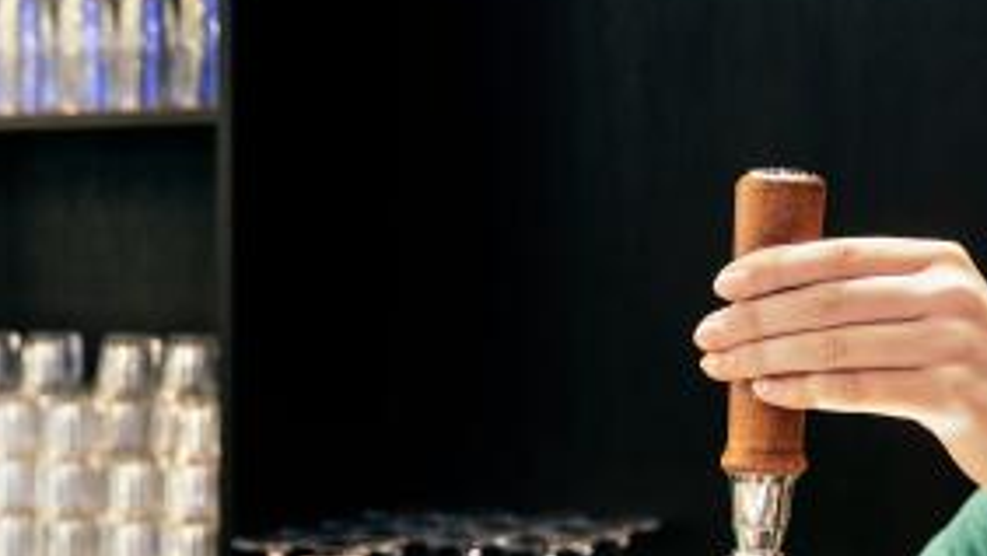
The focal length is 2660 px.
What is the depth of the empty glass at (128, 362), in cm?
328.1
